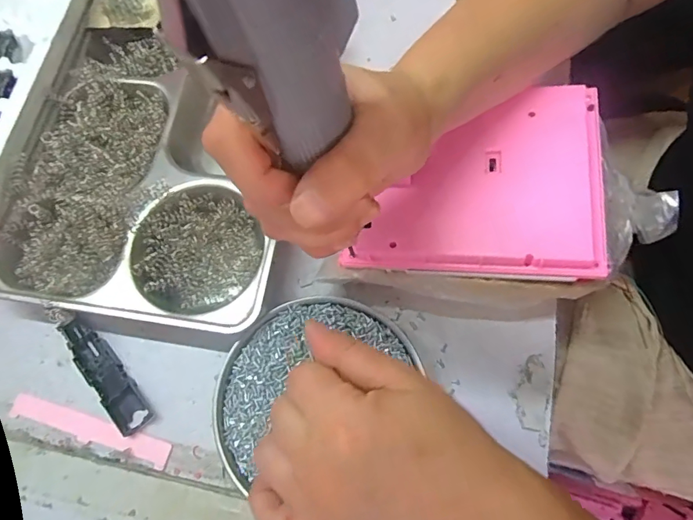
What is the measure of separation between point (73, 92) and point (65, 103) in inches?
0.48

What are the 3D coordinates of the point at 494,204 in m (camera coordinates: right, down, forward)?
(0.092, -0.035, 0.289)

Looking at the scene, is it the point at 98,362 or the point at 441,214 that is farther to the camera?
the point at 98,362

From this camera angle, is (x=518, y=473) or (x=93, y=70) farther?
(x=93, y=70)

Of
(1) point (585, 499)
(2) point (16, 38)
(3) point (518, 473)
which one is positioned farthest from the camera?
(1) point (585, 499)

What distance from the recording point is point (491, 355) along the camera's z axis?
1.041 ft

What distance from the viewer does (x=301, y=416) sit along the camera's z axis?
8.43 inches

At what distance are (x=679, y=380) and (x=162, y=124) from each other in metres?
0.449

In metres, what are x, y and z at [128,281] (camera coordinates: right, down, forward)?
(-0.154, 0.015, 0.325)

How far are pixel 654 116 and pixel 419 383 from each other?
0.375 meters

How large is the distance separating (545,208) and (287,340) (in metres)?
0.186

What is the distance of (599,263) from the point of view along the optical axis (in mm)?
272

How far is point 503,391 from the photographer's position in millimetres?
309

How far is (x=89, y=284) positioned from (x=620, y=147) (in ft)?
1.533

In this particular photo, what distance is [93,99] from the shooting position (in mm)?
377

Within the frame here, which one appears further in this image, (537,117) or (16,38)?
(16,38)

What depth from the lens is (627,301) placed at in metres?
0.366

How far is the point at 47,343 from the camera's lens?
13.65 inches

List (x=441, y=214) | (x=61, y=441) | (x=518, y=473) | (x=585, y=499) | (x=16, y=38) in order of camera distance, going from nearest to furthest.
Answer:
(x=518, y=473) → (x=441, y=214) → (x=61, y=441) → (x=16, y=38) → (x=585, y=499)

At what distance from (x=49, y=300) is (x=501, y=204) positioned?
1.029 ft

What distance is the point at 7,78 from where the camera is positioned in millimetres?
354

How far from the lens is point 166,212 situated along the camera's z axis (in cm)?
34.1

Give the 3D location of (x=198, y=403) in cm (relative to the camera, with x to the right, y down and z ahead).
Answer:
(-10.3, 10.0, 32.4)
